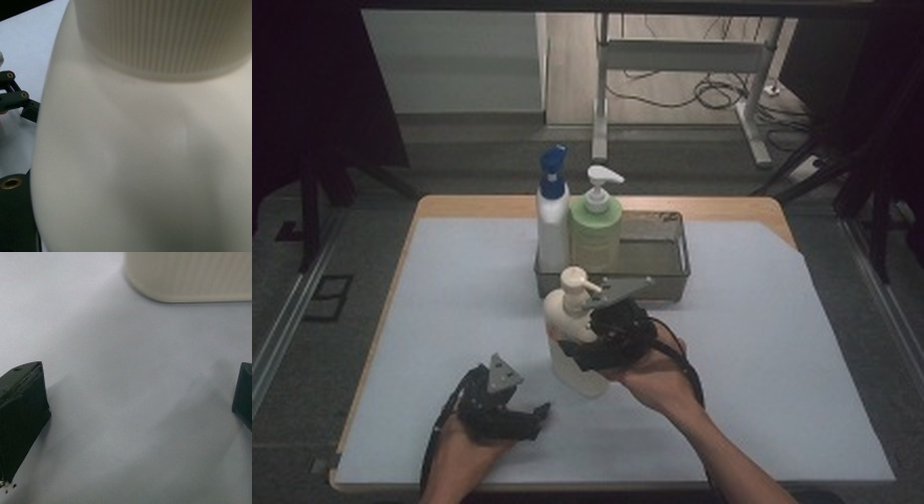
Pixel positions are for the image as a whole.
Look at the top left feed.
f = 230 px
Of the spot at <8, 112> and the spot at <35, 114>, which is a longer way from the camera?

the spot at <8, 112>

Measure how far the spot at <31, 16> and the spot at <35, 114> are from each other. (in cm) Round it. Say it as you would aloud.

twenty-one centimetres

Which has the larger depth value, the spot at <6, 86> or the spot at <31, 16>?

the spot at <31, 16>

what depth is the spot at <18, 91> at
(in cm) Round it. Say it as you would aloud.

twenty-one centimetres

Which is the closer of the two, the spot at <21, 150> or the spot at <22, 36>?

the spot at <21, 150>

